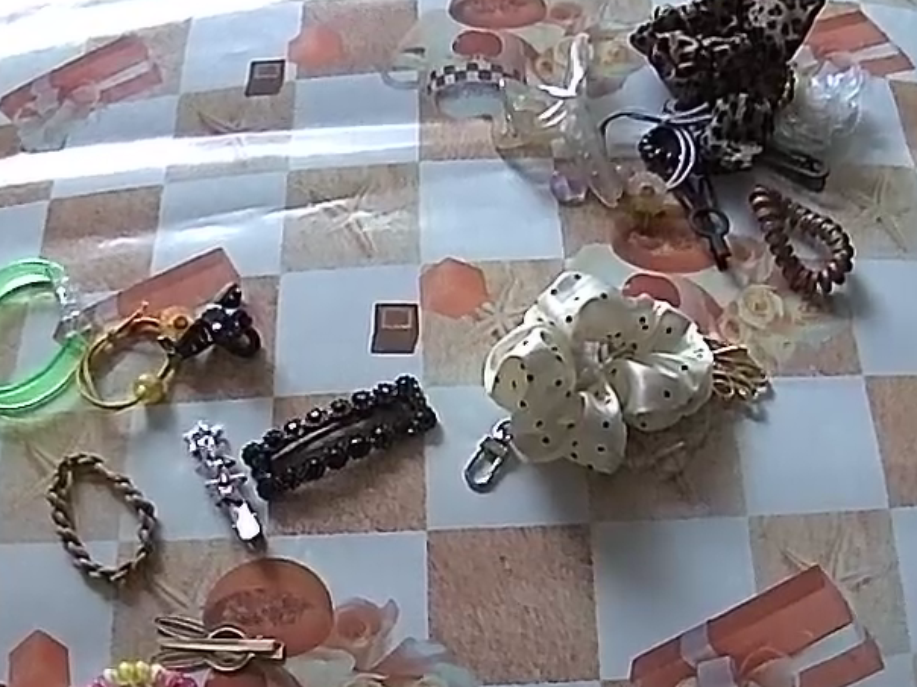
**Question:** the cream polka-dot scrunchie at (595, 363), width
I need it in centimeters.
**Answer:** 6.5 cm

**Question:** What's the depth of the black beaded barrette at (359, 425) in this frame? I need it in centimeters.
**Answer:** 39.2 cm

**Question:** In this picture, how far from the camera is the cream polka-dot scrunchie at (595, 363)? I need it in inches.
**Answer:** 14.6 in

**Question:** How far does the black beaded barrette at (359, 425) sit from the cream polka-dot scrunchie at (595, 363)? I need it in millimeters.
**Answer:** 102 mm

